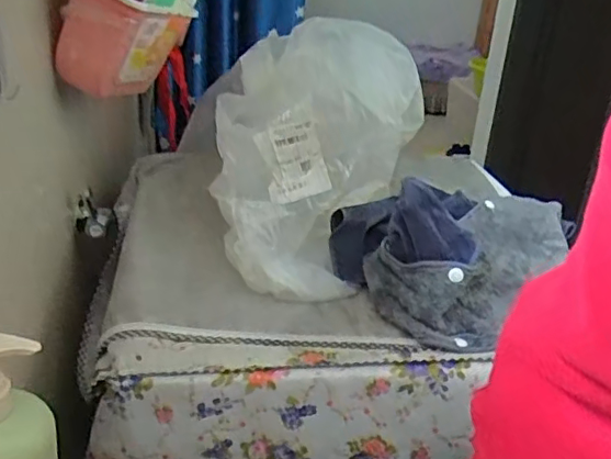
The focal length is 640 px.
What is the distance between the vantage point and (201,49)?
1.294 m

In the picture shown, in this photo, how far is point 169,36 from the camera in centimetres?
73.2

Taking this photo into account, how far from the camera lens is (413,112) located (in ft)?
2.569

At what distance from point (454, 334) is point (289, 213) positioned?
0.761 feet

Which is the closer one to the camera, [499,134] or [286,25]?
[286,25]

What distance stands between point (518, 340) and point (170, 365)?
12.71 inches

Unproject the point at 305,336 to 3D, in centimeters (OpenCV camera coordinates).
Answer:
(0.0, 10.4, 62.0)

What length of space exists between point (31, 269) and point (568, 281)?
690 millimetres

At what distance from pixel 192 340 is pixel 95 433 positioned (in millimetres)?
114

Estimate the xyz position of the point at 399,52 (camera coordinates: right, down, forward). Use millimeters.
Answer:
(111, -208, 749)

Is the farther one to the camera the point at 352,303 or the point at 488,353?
the point at 352,303

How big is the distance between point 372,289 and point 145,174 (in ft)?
1.262

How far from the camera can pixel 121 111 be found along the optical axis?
3.654ft

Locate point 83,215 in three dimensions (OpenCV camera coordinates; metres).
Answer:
(-0.280, -0.017, 0.824)

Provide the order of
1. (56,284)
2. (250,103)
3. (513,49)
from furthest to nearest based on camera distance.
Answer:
(513,49), (56,284), (250,103)

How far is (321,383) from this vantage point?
572 millimetres

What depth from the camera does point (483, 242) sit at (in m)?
0.732

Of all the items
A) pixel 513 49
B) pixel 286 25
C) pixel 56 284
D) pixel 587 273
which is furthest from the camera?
pixel 513 49

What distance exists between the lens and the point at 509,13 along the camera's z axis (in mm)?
2531

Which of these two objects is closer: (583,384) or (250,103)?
(583,384)

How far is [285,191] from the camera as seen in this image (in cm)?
72.2

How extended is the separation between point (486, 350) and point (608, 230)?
319mm

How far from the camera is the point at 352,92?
725 mm
